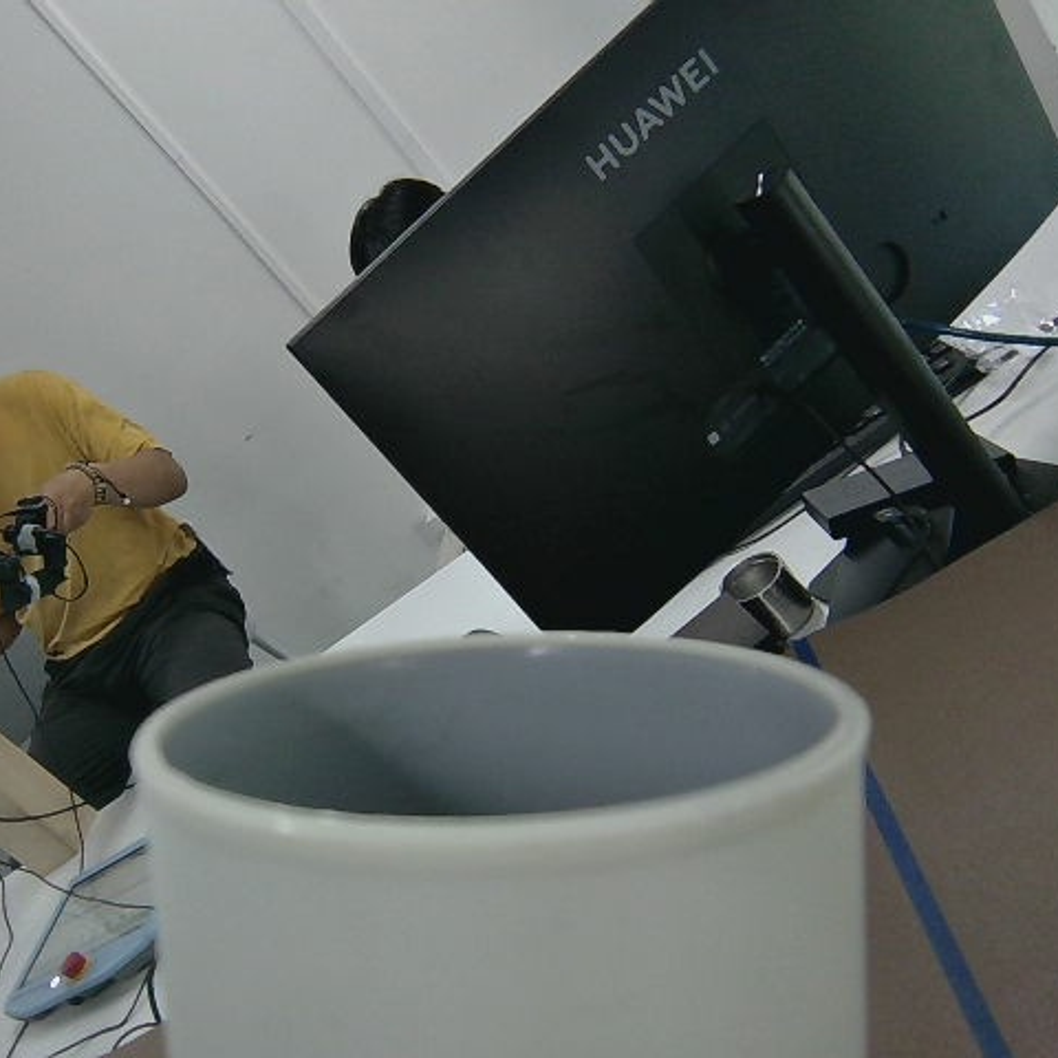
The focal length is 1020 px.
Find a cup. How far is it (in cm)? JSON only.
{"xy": [486, 847], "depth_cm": 10.1}
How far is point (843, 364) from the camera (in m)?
0.724
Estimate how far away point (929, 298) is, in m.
0.735
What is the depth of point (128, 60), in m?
2.239
